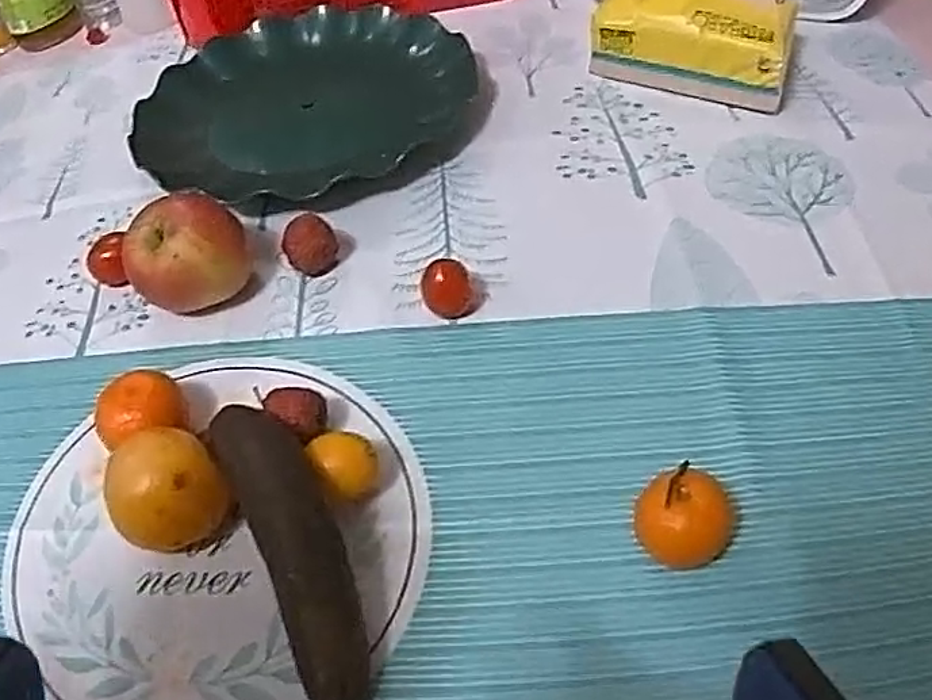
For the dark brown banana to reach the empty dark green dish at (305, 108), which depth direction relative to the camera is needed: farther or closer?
farther
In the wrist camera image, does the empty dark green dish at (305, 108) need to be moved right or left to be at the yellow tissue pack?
right
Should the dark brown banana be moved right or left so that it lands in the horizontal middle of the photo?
right
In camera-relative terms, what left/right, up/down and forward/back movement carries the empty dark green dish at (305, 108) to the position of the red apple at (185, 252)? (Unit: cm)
left: 4.5; down: 13.0; back: 14.5
